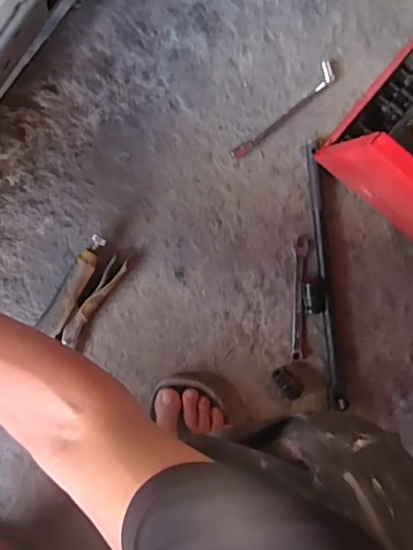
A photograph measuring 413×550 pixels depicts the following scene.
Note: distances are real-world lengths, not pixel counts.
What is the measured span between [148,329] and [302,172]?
0.284 m

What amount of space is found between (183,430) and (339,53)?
52.1 centimetres

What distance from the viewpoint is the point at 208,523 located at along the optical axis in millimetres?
270

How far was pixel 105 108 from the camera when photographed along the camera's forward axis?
63.2cm

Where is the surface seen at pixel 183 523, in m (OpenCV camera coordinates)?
(-0.013, 0.133, 0.277)

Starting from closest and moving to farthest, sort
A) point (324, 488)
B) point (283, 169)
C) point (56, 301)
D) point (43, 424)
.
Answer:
point (324, 488) → point (43, 424) → point (56, 301) → point (283, 169)

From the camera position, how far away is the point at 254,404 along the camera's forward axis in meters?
0.690

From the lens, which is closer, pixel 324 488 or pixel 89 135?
pixel 324 488

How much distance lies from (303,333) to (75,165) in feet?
1.195

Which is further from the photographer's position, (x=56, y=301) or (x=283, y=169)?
(x=283, y=169)

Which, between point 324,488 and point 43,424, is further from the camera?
point 43,424

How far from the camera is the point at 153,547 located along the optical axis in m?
0.280

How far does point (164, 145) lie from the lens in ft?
2.118

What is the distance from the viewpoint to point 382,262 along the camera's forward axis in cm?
70.5

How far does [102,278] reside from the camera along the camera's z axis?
2.057 ft

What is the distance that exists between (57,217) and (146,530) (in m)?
0.433

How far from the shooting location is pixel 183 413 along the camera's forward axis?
648 millimetres

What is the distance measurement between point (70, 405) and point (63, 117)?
39.6 cm

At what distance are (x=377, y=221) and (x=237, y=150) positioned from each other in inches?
8.19

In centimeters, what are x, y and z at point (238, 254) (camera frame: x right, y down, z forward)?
(4.1, -2.7, 66.8)

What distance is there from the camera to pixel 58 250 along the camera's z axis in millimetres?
632

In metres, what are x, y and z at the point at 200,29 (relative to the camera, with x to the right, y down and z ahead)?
(-0.008, -0.309, 0.641)

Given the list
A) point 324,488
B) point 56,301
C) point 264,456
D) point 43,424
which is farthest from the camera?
point 56,301
